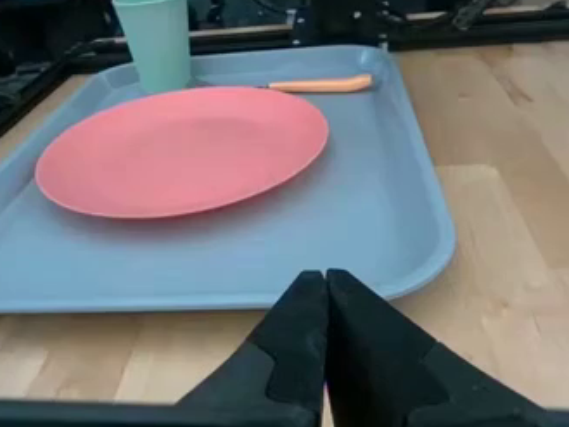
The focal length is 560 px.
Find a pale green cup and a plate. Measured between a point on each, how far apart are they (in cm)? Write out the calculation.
Pale green cup: pixel (151, 9), depth: about 58.9 cm
Plate: pixel (182, 151), depth: about 50.0 cm
Gap across the image: about 16.4 cm
Depth gap = 58.9 - 50.0 = 8.9 cm
Distance = sqrt(gap across the image^2 + depth gap^2) = sqrt(16.4^2 + 8.9^2) = 18.7 cm
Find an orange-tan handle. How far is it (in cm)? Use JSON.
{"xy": [343, 85], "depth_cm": 58.9}
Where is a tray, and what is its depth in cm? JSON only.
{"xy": [16, 258], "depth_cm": 38.9}
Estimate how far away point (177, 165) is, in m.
0.477
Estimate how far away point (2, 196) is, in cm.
45.3
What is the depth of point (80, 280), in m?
0.361
